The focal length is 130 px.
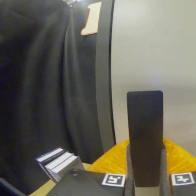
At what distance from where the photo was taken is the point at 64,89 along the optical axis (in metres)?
0.776

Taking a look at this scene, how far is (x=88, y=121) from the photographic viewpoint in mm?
736

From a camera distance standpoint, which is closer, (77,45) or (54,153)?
(54,153)

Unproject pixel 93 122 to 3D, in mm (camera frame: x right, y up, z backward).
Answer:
(-31, -151, -726)

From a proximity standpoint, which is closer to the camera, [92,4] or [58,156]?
[58,156]

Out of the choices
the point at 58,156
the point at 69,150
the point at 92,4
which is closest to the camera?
the point at 58,156

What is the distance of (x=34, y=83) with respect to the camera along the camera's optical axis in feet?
2.147

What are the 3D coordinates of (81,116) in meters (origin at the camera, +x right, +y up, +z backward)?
(-0.099, -0.120, -0.752)

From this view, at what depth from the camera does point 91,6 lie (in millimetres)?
621

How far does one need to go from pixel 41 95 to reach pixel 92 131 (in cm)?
35.8

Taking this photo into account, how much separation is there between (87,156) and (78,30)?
0.851 metres

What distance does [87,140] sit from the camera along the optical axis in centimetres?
76.9

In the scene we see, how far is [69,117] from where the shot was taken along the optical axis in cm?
78.6

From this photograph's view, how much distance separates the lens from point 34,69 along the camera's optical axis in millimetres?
644

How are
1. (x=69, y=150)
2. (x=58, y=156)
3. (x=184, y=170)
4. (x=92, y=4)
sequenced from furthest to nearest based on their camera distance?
(x=69, y=150), (x=92, y=4), (x=58, y=156), (x=184, y=170)

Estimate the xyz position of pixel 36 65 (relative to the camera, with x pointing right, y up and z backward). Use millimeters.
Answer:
(-343, 176, -651)

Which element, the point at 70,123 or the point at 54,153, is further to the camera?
the point at 70,123

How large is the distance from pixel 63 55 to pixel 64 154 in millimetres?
594

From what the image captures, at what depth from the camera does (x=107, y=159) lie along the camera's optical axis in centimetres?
10.1

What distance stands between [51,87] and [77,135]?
0.347 m

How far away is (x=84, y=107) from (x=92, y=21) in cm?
52.4

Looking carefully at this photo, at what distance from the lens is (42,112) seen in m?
0.702

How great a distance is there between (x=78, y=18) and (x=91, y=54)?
31.7 cm
